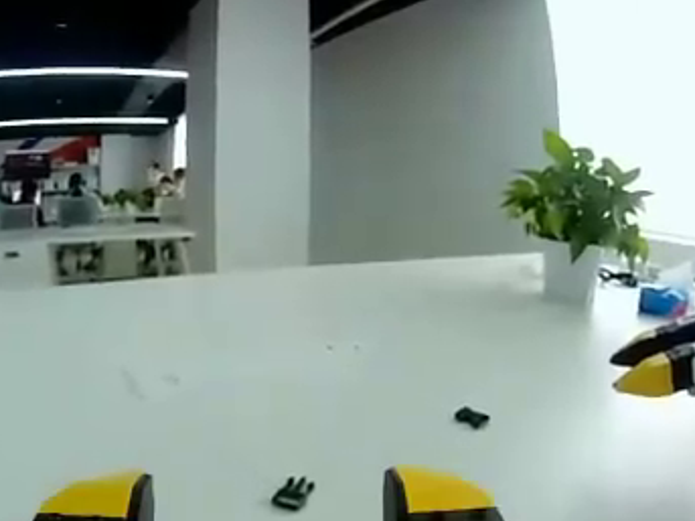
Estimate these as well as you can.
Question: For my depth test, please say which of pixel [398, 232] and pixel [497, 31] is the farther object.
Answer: Pixel [398, 232].

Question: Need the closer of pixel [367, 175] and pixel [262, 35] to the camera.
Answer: Pixel [262, 35].

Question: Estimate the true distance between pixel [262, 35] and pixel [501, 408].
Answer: 8.8 feet.

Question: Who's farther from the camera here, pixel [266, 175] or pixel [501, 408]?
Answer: Pixel [266, 175].

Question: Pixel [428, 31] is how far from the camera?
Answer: 8.6 feet.

